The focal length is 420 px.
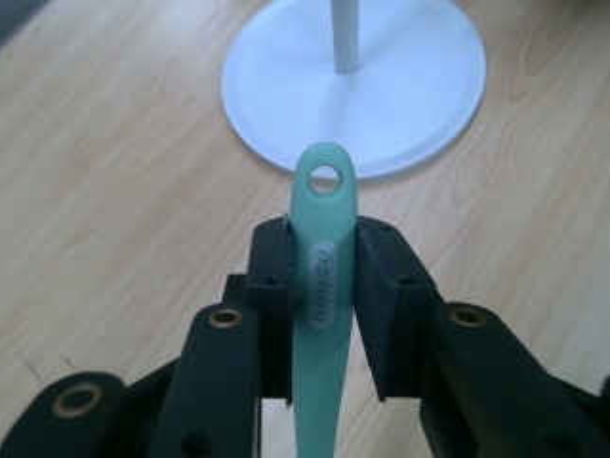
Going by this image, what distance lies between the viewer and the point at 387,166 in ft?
0.983

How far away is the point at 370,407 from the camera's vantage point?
9.95 inches

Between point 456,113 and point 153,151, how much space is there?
0.241 meters

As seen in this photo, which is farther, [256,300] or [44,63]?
[44,63]

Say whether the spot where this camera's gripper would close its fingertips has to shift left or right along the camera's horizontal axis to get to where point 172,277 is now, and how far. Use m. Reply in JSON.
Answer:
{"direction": "left", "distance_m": 0.099}

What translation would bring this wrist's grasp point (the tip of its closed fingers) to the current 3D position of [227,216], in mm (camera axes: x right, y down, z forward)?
(-61, -17, 196)

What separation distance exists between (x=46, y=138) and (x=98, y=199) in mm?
90

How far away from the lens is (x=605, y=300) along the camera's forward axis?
0.855 ft

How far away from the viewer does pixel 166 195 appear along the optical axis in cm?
32.3

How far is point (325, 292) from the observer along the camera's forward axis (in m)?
0.107

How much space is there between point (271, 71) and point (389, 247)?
0.288 meters

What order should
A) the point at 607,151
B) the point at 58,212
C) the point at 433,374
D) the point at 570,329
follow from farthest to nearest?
1. the point at 58,212
2. the point at 607,151
3. the point at 570,329
4. the point at 433,374

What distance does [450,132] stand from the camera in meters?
0.305

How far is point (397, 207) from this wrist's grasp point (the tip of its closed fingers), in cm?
19.5

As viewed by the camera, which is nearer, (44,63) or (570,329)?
(570,329)

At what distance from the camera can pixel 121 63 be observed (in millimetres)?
380

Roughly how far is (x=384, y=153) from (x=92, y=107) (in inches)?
10.38

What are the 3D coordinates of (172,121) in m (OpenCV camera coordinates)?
(-0.114, -0.093, 0.349)

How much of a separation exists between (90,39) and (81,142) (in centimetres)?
12.1

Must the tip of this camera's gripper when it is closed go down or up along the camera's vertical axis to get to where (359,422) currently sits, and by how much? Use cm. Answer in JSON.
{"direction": "down", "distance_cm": 10.9}

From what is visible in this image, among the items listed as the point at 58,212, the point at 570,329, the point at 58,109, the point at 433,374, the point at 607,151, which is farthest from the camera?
the point at 58,109

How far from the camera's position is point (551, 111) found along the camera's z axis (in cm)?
31.2

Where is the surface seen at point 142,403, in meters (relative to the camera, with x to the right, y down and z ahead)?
(-0.026, 0.028, 0.064)

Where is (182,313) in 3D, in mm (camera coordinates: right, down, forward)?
(-86, 59, 285)

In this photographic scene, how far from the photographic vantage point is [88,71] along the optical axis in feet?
1.250

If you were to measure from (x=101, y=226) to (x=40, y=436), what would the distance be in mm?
301

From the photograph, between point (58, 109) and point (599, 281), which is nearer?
point (599, 281)
